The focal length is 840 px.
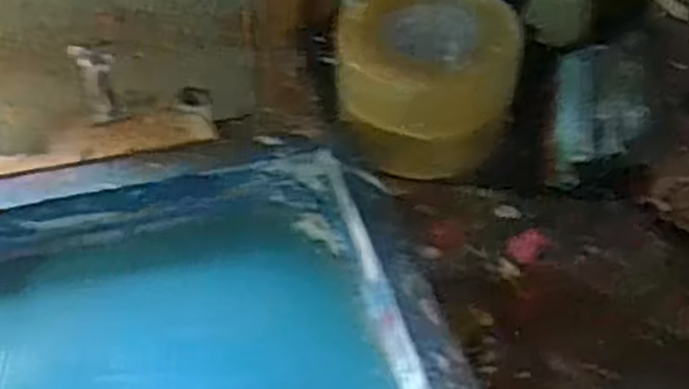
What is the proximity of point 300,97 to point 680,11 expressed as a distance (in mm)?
337

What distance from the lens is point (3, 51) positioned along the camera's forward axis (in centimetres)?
74.7

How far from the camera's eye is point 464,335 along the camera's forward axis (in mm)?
563

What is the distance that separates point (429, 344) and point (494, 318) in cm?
8.0

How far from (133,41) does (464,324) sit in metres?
0.41

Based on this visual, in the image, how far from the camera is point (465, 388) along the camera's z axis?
48.1 cm

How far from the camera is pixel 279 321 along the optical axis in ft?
1.89

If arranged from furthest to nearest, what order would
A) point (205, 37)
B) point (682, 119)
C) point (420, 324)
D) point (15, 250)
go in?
point (205, 37) > point (682, 119) > point (15, 250) > point (420, 324)

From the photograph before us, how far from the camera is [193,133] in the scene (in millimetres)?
647

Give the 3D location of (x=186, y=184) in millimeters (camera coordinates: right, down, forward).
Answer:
(-115, -7, 615)

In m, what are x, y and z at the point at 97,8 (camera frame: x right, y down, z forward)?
(-0.217, -0.163, 0.740)

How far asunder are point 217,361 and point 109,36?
345 millimetres

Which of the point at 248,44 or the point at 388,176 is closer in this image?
the point at 388,176

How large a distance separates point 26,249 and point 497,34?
37.9cm

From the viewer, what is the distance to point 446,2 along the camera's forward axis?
65.5cm

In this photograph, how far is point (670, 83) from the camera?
0.70 meters

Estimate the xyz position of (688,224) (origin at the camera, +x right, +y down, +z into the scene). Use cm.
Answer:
(25.2, 2.2, 60.3)

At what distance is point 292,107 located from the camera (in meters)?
0.77

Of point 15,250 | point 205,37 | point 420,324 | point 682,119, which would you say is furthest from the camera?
point 205,37

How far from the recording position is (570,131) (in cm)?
66.1

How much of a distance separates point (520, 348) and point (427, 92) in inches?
7.79

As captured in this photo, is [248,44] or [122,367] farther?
[248,44]
